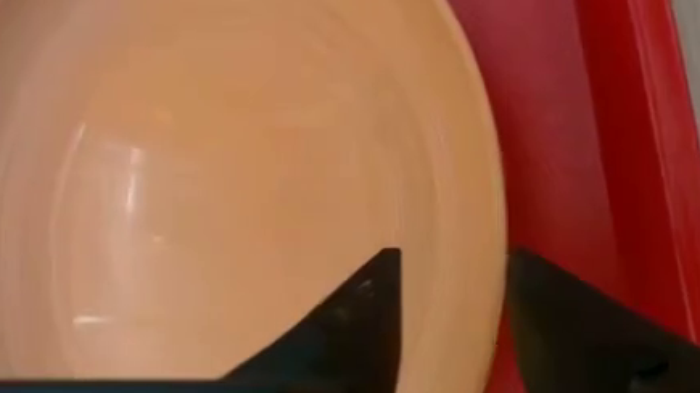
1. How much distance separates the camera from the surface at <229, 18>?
Looks like 18.9 centimetres.
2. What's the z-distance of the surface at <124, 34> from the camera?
The surface at <124, 34> sits about 20.7 centimetres away.
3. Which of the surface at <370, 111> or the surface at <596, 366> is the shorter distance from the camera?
the surface at <596, 366>
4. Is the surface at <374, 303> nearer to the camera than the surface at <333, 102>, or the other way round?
The surface at <374, 303>, I think.
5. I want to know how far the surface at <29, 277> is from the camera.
That's 20.8 centimetres.
